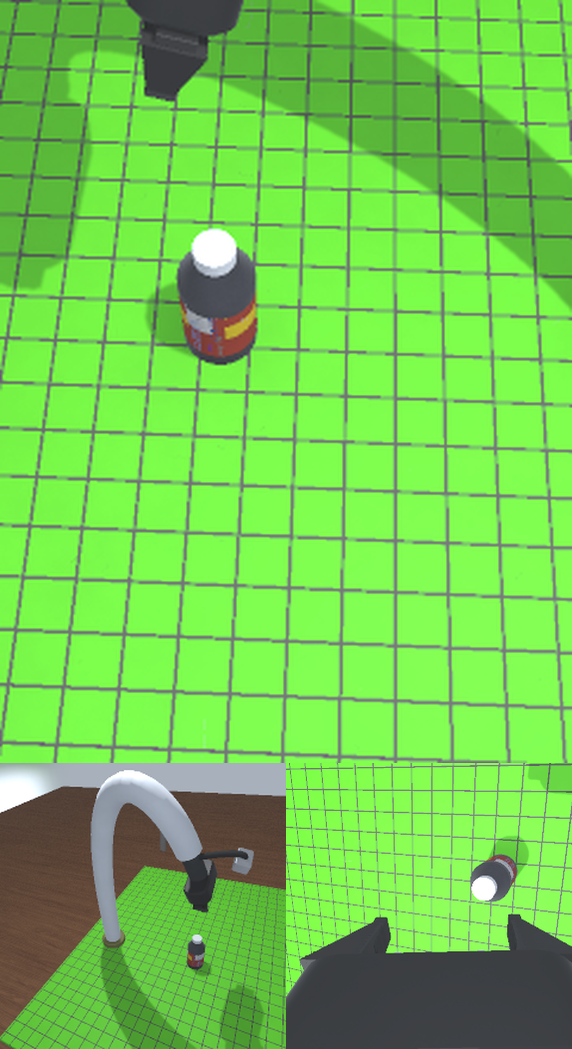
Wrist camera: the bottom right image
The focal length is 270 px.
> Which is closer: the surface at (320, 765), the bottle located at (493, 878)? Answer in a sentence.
Between the surface at (320, 765) and the bottle located at (493, 878), the one that comes first in depth is the bottle located at (493, 878).
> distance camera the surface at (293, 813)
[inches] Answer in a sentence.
Looking through the camera, the surface at (293, 813) is about 23.0 in away.
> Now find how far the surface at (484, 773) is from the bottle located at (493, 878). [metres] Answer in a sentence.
The segment joining the bottle located at (493, 878) and the surface at (484, 773) has a length of 0.187 m.
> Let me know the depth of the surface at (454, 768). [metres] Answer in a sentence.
The surface at (454, 768) lies at roughly 0.418 m from the camera.
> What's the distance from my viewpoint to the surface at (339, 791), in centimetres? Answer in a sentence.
The surface at (339, 791) has a depth from the camera of 52.3 cm.
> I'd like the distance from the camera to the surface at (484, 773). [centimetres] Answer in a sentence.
The surface at (484, 773) has a depth from the camera of 40.0 cm.
